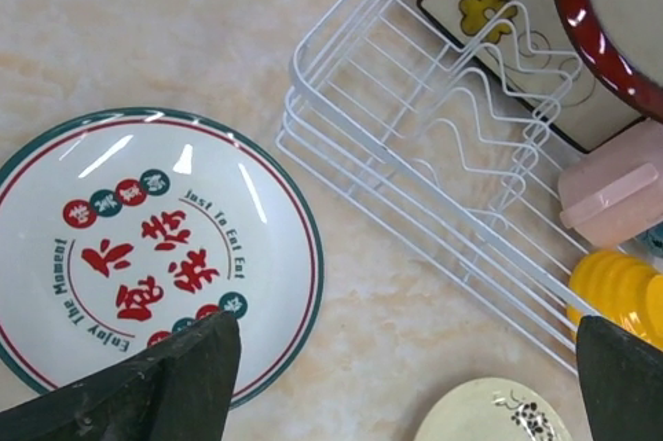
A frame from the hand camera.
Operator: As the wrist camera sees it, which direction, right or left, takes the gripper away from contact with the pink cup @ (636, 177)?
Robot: left
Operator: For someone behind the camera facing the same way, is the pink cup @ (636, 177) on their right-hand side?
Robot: yes
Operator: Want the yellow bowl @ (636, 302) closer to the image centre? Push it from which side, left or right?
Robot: right
